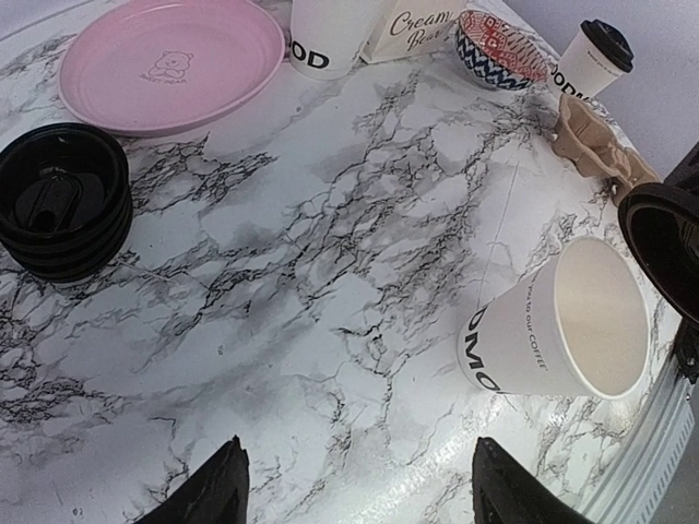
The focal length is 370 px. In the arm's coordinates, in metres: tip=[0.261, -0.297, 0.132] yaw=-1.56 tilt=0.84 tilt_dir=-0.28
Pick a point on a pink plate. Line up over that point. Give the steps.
Pink plate: pixel (158, 68)
Where the gripper would land: (297, 430)
Error right in the picture: about -0.141 m
Error up in the picture: about 0.273 m
Picture right, in the arm's axes = (cos(yaw), sin(yaw)) = (cos(-1.56), sin(-1.56)) = (0.011, -1.000)
Picture up, in the arm's axes = (-sin(yaw), cos(yaw)) = (1.000, 0.011)
Move = error right * picture right + error up * picture up = -0.141 * (0.011, -1.000) + 0.273 * (1.000, 0.011) = (0.271, 0.144) m
Target = tip + move = (0.261, -0.297) + (0.271, 0.144) = (0.532, -0.153) m
Length of the move = sqrt(0.271^2 + 0.144^2) = 0.307 m
Lined up to begin with (within 0.02 m)? 0.307 >= 0.02, so no
